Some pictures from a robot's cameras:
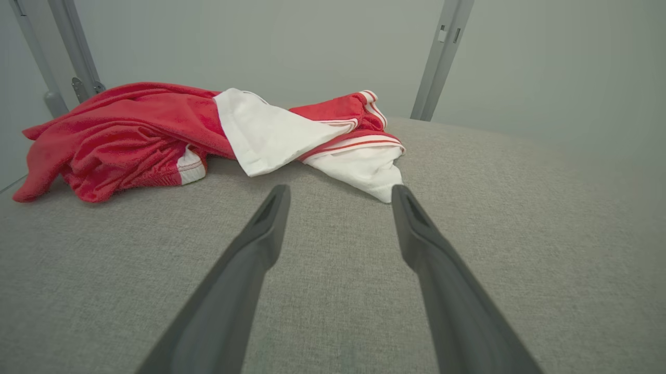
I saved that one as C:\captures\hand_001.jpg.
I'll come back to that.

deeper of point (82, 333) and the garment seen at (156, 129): the garment seen at (156, 129)
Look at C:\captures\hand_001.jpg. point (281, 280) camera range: 7 in
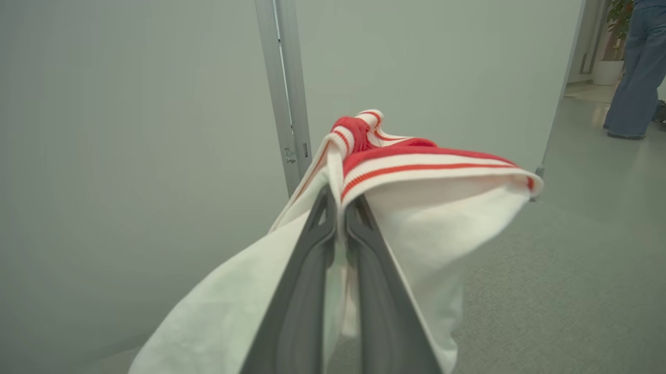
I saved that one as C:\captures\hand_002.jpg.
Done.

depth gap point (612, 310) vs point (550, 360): 2 in
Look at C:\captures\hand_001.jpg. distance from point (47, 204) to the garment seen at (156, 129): 4 in
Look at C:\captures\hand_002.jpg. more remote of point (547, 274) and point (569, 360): point (547, 274)
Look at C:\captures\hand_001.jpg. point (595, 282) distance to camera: 8 in
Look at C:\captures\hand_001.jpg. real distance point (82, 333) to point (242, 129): 7 in
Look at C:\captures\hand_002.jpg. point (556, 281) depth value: 15 in
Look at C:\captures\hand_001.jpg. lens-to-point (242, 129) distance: 10 in
